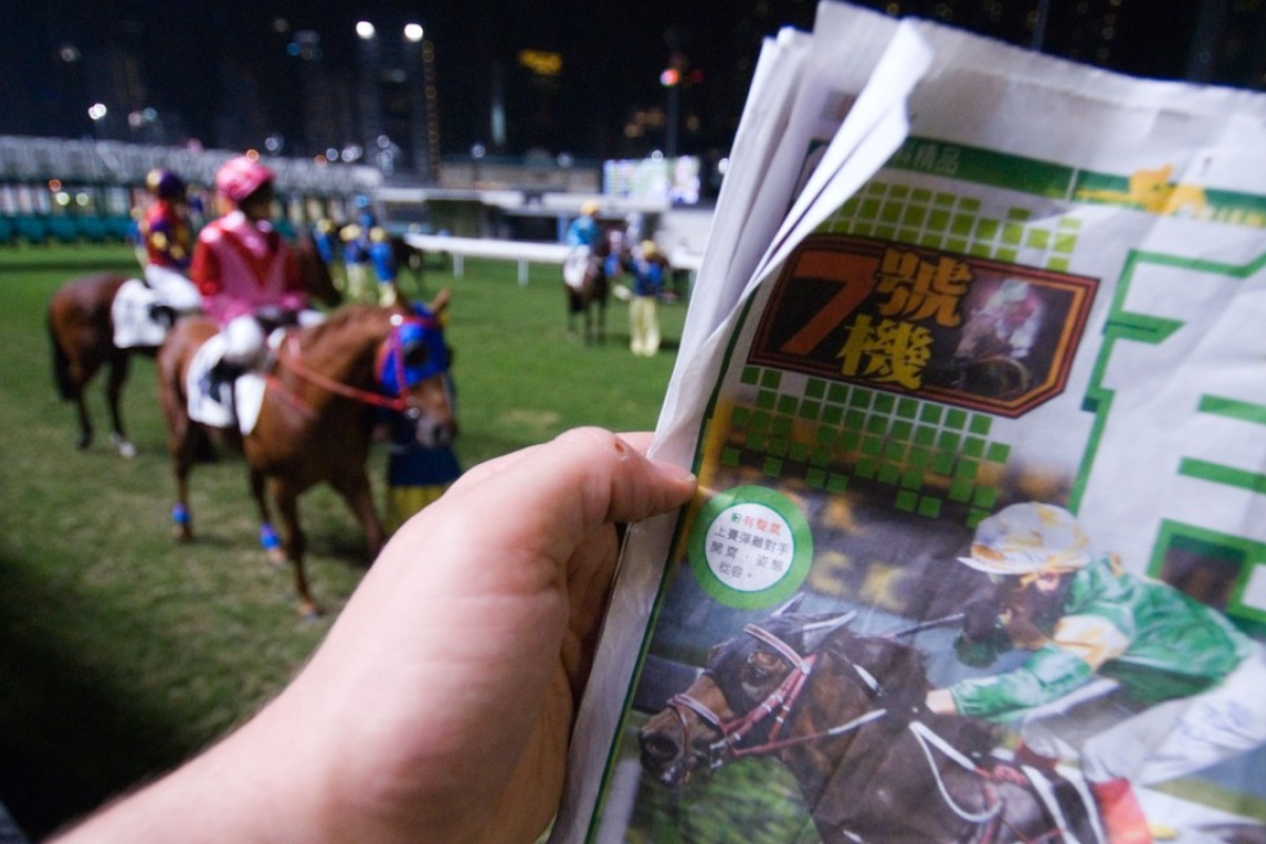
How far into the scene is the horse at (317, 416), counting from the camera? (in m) 4.539
